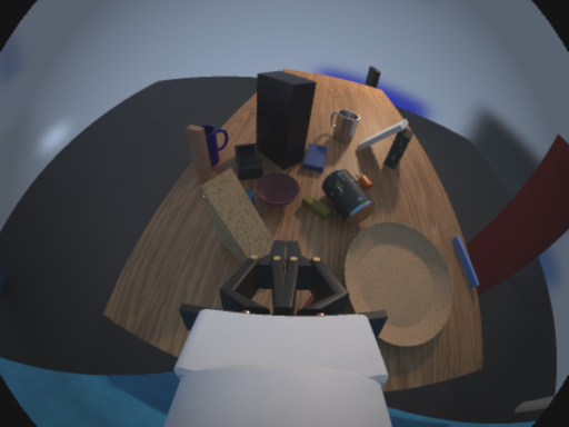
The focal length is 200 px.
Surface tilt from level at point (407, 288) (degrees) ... 0
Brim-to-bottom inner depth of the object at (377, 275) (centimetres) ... 2.6
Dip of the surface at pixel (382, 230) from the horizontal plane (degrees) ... 34
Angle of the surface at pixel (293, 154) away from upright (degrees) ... 0
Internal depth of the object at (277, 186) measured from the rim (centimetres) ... 3.8
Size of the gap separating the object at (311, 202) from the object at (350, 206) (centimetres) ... 1.1
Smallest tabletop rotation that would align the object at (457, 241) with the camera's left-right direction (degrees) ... 85
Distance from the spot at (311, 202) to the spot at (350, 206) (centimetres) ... 8.6
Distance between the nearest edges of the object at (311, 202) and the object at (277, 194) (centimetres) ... 1.6
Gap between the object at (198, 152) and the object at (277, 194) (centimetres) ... 13.4
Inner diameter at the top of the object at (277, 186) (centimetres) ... 9.0
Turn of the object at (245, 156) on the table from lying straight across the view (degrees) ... 75
